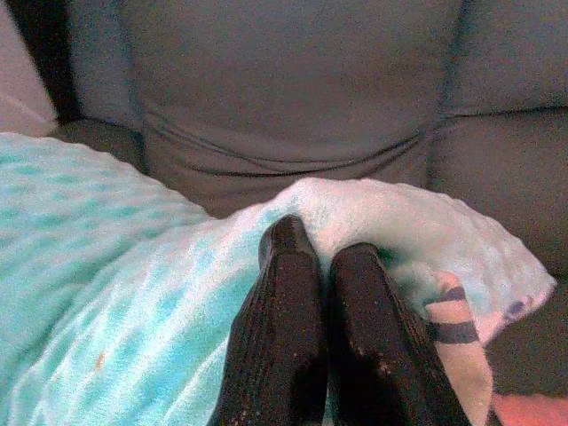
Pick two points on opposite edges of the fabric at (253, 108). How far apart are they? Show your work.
Physical size ≈ 47.5 cm
Endpoints: (142, 108), (437, 108)
Size in the image = 437 - 142 = 295 px
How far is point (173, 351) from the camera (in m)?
0.098
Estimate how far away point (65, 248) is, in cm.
16.0
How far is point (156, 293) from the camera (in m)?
0.117
